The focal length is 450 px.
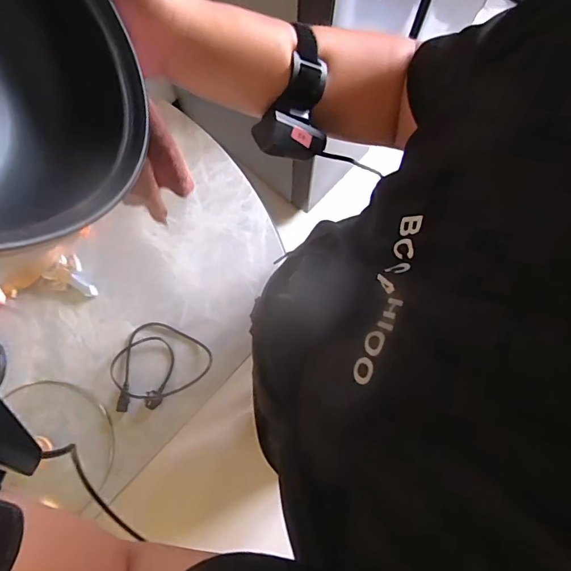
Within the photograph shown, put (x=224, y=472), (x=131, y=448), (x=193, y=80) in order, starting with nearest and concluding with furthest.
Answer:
(x=193, y=80) → (x=131, y=448) → (x=224, y=472)

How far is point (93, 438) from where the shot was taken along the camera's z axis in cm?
87.6

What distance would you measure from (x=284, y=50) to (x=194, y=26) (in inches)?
3.21

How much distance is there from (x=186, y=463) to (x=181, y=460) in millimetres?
21

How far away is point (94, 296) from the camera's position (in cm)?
92.4

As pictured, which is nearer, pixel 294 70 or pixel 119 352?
pixel 294 70

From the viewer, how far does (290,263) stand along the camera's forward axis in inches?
20.21

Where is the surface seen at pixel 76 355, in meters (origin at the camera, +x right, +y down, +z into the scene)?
(-0.421, 0.140, 0.905)

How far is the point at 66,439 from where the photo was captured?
852mm

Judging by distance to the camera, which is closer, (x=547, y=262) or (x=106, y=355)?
(x=547, y=262)

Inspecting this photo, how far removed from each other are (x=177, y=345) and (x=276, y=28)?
2.152 ft

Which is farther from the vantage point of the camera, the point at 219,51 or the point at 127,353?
the point at 127,353

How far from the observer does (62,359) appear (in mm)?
909

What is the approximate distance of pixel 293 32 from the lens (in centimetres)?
38.6

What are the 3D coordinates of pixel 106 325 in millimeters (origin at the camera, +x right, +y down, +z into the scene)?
(-363, 81, 912)

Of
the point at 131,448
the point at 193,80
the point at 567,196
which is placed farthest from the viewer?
the point at 131,448

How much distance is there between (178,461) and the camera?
1613mm

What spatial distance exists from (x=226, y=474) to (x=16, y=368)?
979mm

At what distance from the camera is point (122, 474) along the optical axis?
83.6 centimetres

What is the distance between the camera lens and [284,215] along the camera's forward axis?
171.7 centimetres

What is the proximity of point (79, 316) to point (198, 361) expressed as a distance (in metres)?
0.269

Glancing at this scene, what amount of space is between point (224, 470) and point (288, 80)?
1566mm

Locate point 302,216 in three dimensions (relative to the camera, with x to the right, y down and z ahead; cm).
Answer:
(6.6, -26.5, 171.9)
